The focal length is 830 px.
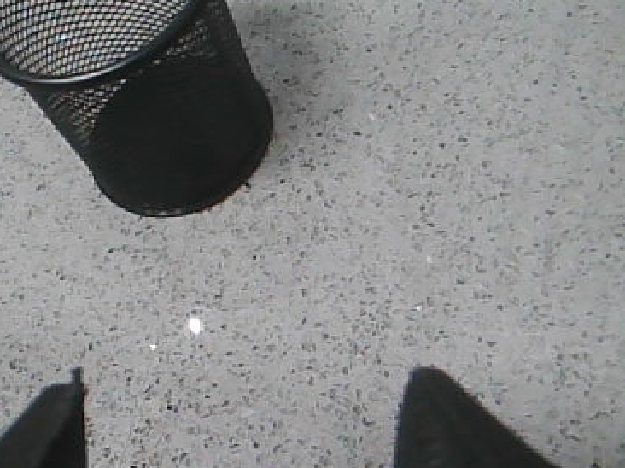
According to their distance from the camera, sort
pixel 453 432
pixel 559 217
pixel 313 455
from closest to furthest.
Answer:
1. pixel 453 432
2. pixel 313 455
3. pixel 559 217

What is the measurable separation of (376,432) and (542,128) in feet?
0.43

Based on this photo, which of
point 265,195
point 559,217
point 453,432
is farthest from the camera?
point 265,195

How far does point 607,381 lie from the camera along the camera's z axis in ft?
0.91

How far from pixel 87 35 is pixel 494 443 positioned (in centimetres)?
28.1

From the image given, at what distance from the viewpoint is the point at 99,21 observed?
1.080 feet

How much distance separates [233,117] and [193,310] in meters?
0.07

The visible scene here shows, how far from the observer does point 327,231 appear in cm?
32.1

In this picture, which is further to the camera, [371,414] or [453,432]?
[371,414]

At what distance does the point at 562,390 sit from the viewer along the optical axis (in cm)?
27.9

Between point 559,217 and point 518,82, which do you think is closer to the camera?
point 559,217

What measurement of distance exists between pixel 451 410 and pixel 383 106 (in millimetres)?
254

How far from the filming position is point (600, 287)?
29.3cm

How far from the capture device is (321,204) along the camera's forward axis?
32.7 cm

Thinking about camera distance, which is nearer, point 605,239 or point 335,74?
point 605,239

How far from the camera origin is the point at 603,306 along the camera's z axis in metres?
0.29

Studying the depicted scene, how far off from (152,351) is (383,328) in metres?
0.09

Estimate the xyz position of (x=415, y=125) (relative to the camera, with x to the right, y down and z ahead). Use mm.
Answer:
(41, -43, 336)

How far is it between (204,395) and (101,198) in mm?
101

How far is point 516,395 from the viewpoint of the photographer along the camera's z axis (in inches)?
11.07

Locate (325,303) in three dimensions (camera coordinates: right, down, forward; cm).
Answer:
(0.5, 2.5, 30.8)

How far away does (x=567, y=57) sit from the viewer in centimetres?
33.8

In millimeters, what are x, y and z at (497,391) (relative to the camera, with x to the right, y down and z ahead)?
(60, 52, 283)
